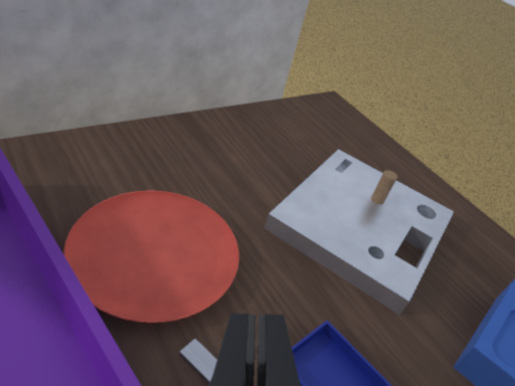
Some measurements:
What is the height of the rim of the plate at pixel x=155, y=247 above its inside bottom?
1.2 centimetres
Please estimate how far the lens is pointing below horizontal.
40°
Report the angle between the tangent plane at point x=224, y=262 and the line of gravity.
62°
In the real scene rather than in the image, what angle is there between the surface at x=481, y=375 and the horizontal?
90°
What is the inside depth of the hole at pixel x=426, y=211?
1.1 centimetres
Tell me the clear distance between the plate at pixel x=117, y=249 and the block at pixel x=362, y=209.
4.0 centimetres
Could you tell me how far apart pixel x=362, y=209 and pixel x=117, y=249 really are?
23.6 centimetres
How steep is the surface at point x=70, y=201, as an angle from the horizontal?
0°
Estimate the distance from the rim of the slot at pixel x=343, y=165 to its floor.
0.7 centimetres
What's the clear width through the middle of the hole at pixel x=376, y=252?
1.5 centimetres
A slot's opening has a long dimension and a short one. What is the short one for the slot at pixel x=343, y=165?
0.9 centimetres
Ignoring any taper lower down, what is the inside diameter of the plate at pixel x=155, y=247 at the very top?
13.6 centimetres
